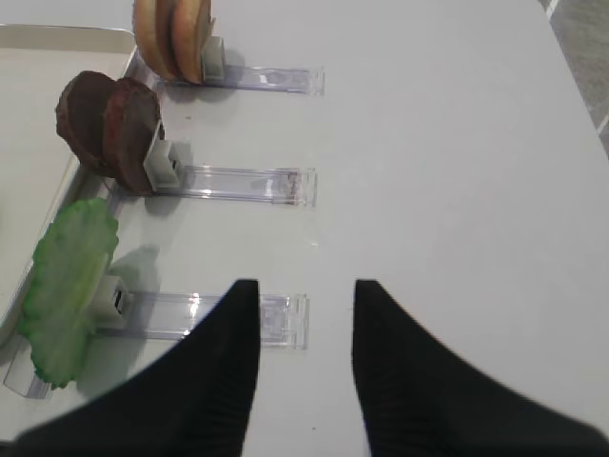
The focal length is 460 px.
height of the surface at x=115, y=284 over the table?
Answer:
3.9 cm.
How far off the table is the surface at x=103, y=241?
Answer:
4.9 cm.
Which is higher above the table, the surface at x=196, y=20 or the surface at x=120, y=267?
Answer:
The surface at x=196, y=20.
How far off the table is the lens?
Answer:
31.8 cm.
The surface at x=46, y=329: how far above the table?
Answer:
7.5 cm.
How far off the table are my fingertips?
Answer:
20.5 cm.
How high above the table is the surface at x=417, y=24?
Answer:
0.0 cm.
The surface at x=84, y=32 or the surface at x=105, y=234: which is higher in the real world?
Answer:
The surface at x=105, y=234.
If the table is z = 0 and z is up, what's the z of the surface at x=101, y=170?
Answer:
4.2 cm.
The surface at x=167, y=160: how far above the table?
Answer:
3.7 cm.
